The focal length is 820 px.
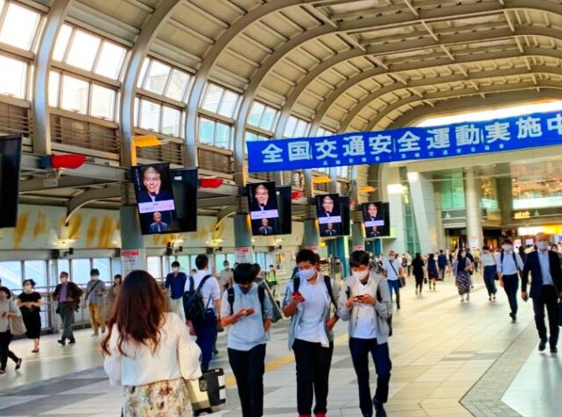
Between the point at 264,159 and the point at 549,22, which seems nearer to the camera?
the point at 264,159

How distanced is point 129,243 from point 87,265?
18.8 ft

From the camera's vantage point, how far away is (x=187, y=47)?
2877cm

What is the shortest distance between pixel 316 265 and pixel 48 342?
1608cm

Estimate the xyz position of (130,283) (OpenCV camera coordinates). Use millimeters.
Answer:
(-849, 425, 4768)

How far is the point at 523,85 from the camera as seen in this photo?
44.1m

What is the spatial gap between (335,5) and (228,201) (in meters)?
8.69

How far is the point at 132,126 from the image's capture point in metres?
25.3

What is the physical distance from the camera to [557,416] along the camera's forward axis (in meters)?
7.56

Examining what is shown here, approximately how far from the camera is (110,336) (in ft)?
15.9

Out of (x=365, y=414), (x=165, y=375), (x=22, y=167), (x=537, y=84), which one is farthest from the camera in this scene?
(x=537, y=84)

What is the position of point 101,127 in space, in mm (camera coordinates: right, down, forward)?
(-5317, -2405, 24957)

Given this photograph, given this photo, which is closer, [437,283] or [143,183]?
[143,183]

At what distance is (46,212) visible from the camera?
26912 mm

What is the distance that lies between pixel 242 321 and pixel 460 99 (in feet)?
135

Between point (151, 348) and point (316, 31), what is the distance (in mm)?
28128

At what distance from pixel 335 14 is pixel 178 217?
1197 cm

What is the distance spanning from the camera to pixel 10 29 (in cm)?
2140

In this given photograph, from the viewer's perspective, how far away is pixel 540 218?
63.6 m

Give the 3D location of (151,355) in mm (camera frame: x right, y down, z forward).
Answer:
(-725, 827, 4728)

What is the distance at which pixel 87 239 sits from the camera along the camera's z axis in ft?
94.4

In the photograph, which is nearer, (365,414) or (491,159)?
(365,414)

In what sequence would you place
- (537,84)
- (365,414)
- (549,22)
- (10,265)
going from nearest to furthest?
(365,414)
(10,265)
(549,22)
(537,84)
